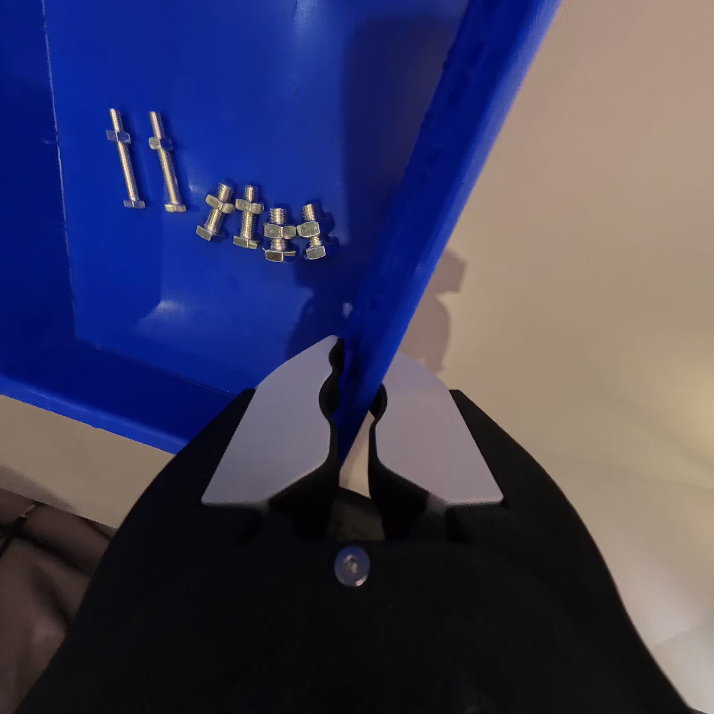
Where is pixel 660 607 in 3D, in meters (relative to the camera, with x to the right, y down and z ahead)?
(0.286, 0.236, 0.282)

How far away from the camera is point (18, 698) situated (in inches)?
10.80

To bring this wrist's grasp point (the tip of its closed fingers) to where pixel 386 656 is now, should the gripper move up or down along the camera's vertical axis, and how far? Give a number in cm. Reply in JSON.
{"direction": "down", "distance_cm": 4.7}

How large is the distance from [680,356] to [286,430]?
232 mm

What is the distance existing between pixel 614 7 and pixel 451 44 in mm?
65

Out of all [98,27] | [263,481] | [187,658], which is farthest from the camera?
[98,27]

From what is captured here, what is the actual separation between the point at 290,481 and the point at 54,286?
0.226m

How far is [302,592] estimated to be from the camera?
47 millimetres

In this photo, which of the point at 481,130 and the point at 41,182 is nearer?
the point at 481,130

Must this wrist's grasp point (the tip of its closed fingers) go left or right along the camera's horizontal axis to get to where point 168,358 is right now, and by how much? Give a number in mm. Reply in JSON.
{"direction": "left", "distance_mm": 135}

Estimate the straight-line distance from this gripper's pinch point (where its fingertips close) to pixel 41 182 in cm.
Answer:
19.5

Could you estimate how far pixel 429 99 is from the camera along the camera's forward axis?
13.6 centimetres

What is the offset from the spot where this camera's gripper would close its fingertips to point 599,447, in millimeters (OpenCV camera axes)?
(173, 70, 66)

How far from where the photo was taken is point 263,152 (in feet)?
0.505

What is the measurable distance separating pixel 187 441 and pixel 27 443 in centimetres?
22.3

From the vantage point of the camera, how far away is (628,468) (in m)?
0.216

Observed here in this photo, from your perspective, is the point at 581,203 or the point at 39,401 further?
the point at 39,401

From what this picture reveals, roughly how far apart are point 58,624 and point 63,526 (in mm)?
100

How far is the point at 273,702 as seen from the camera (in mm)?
37

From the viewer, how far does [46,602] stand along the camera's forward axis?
0.312 m

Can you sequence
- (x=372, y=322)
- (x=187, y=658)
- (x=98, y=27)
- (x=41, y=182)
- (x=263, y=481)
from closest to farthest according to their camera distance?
1. (x=187, y=658)
2. (x=263, y=481)
3. (x=372, y=322)
4. (x=98, y=27)
5. (x=41, y=182)

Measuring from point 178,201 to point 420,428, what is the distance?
0.178 m

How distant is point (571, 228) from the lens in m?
0.155

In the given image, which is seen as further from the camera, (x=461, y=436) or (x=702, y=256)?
(x=702, y=256)

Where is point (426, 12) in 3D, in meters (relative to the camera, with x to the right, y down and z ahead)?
(0.029, -0.143, 0.125)

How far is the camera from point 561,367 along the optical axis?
189mm

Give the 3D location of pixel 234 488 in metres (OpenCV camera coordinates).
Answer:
(-0.027, 0.029, 0.067)
